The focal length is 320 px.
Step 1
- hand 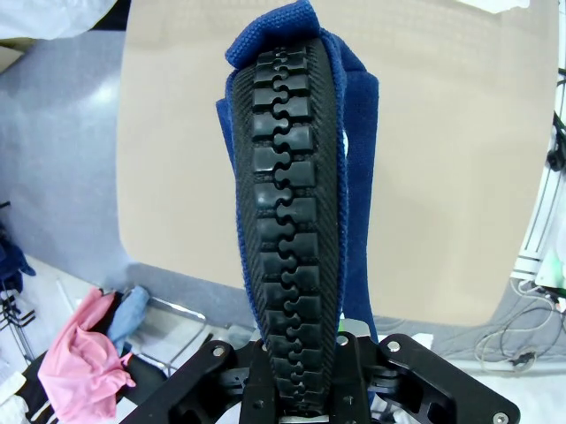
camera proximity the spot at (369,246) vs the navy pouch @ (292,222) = the navy pouch @ (292,222)
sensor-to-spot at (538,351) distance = 127.8 cm
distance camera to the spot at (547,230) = 46.7 cm
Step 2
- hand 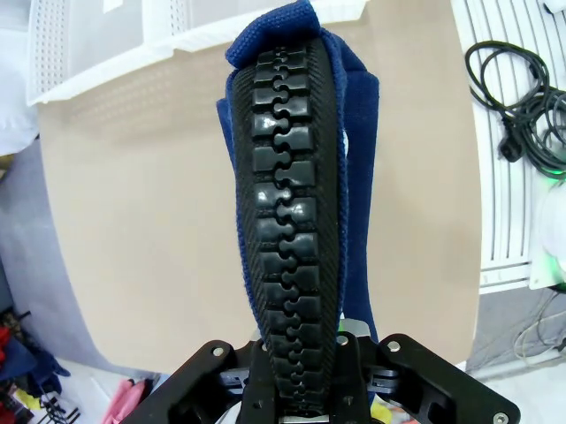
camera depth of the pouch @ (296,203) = 6.5 cm
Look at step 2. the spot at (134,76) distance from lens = 34.8 cm
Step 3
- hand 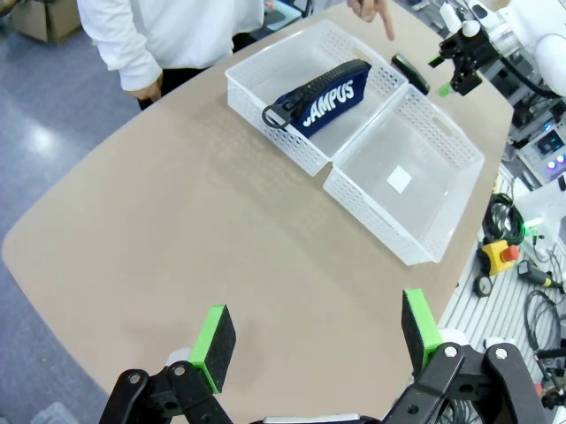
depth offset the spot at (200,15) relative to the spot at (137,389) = 46.7 cm
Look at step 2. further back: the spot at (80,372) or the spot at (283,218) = the spot at (80,372)
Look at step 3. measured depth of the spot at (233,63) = 55.7 cm
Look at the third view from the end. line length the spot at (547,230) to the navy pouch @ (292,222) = 64.2 cm
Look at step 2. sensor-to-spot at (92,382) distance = 193.6 cm
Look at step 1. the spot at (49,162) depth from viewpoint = 159.1 cm
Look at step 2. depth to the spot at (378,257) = 34.3 cm
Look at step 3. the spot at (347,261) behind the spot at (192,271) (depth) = 6.5 cm
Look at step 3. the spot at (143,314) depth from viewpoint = 37.4 cm
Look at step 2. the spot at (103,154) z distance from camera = 38.0 cm
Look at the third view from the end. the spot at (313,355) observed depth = 7.5 cm
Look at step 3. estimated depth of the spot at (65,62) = 147.4 cm
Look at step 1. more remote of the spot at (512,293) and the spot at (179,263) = the spot at (512,293)
